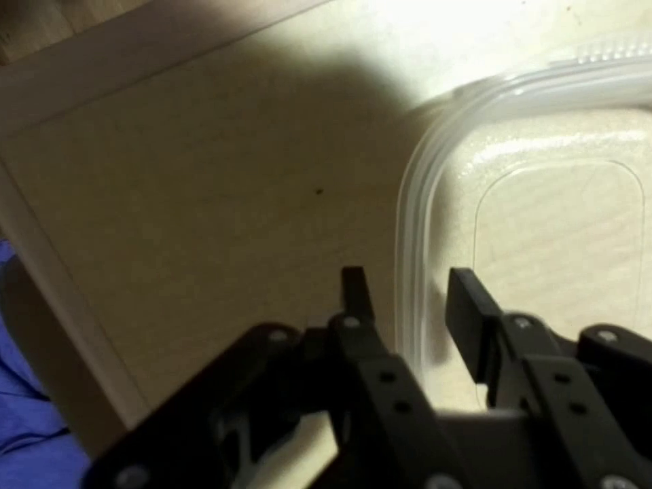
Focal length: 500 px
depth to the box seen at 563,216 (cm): 21.3
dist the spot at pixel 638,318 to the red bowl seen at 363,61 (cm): Not in the image.
